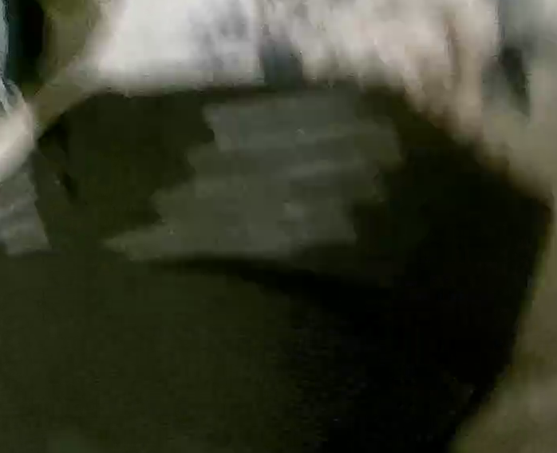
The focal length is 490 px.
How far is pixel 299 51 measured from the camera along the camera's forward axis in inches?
10.51

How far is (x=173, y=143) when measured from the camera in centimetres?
29.9

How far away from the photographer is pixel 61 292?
33.4 centimetres

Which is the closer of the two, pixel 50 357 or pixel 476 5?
pixel 476 5

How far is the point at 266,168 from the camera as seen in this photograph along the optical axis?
0.845ft

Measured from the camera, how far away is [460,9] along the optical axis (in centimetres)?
22.0

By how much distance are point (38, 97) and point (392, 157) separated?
1.096 ft

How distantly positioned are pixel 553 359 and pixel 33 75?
0.417 m

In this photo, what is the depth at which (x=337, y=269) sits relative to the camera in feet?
0.736

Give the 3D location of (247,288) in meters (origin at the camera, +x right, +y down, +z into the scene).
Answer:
(-0.016, 0.031, 0.250)

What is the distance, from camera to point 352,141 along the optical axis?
23.4 centimetres

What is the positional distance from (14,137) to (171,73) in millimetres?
208

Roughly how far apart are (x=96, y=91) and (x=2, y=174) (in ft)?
0.477

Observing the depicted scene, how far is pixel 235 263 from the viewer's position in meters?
0.257

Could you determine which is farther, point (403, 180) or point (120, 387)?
point (120, 387)

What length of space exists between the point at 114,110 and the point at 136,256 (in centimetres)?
11.3

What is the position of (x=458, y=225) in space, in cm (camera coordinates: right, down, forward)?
(7.5, -0.2, 19.9)

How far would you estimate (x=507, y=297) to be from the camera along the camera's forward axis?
0.597 ft

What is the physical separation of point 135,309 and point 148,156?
0.095 m

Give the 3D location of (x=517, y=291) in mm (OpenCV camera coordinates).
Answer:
(95, 24, 180)
